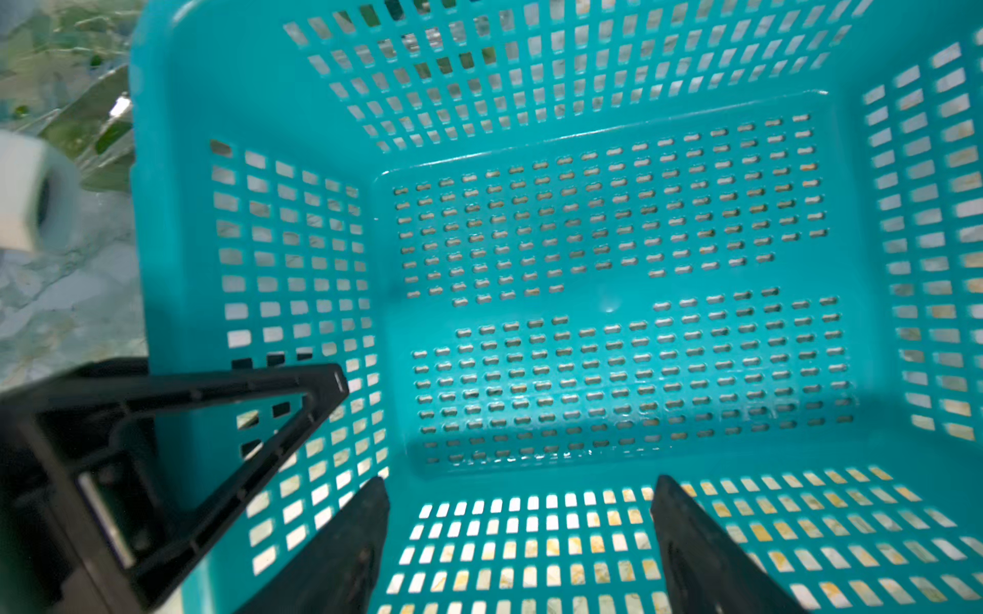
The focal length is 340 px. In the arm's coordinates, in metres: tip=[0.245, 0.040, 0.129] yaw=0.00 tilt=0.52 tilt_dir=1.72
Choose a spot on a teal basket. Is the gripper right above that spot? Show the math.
Teal basket: at (616, 228)
Where the gripper would land: (528, 396)
Gap right in the picture ~ 0.054 m
Gap up in the picture ~ 0.099 m
Picture right, in the arm's axes = (cos(yaw), sin(yaw)) = (cos(0.00), sin(0.00)) = (1.000, 0.000)
Picture up, in the arm's axes = (-sin(yaw), cos(yaw)) = (0.000, 1.000)
Move = gap right * picture right + gap up * picture up = 0.054 * (1.000, 0.000) + 0.099 * (0.000, 1.000) = (0.054, 0.099) m
New position = tip + move = (0.245, 0.040) + (0.054, 0.099) = (0.299, 0.139) m
Length of the move = sqrt(0.054**2 + 0.099**2) = 0.113 m
Lined up (within 0.02 m)? 0.113 >= 0.02, so no
